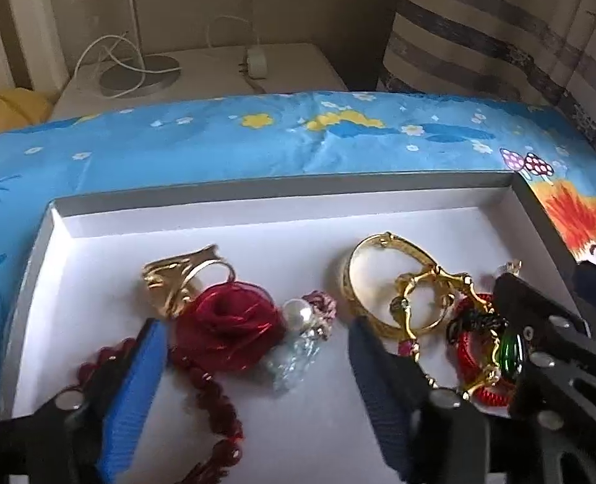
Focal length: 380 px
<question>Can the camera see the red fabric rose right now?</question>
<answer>yes</answer>
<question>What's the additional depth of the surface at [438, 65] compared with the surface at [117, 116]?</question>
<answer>214 mm</answer>
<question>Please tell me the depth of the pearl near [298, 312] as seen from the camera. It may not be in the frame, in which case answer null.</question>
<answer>152 mm</answer>
